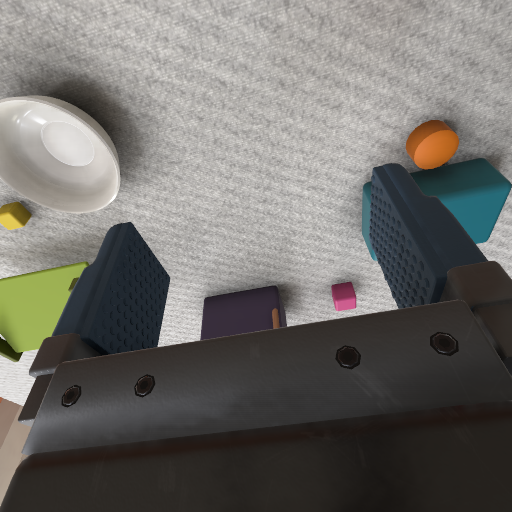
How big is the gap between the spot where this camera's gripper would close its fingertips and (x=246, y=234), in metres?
0.300

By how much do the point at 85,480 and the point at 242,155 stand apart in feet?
1.066

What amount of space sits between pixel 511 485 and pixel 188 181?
36.2 cm

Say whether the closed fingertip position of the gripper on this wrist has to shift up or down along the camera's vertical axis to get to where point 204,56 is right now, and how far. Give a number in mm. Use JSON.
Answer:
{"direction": "up", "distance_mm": 165}

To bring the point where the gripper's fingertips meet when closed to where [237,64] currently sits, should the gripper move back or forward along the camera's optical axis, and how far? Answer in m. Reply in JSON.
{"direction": "forward", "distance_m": 0.146}

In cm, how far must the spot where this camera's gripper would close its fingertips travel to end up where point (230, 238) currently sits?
30.6

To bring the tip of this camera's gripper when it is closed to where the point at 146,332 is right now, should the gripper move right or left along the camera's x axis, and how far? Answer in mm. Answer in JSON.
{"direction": "left", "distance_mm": 42}

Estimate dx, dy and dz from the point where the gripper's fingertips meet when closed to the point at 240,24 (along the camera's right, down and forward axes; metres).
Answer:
(-0.013, -0.182, 0.125)

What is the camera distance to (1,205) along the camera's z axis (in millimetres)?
378

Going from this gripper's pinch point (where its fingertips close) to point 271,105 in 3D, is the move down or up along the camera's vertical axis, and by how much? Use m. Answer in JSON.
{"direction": "up", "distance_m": 0.138}

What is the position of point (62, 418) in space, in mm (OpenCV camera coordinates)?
(-41, 35, 66)

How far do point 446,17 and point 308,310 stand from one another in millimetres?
445

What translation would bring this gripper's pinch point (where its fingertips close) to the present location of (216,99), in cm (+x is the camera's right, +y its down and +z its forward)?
(-3.8, -14.1, 16.7)

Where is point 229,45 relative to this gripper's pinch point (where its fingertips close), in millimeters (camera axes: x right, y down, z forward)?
(-23, -172, 135)

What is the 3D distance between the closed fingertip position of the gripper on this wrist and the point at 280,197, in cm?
26.4

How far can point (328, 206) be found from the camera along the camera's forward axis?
399mm

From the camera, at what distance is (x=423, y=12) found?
0.836 ft

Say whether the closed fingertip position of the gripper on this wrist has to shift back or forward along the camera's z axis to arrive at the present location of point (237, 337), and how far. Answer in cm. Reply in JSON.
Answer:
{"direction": "back", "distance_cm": 6.2}

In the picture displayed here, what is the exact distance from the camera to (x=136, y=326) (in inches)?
4.46

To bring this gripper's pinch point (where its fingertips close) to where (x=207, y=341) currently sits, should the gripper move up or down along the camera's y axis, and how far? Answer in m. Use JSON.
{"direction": "down", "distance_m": 0.030}
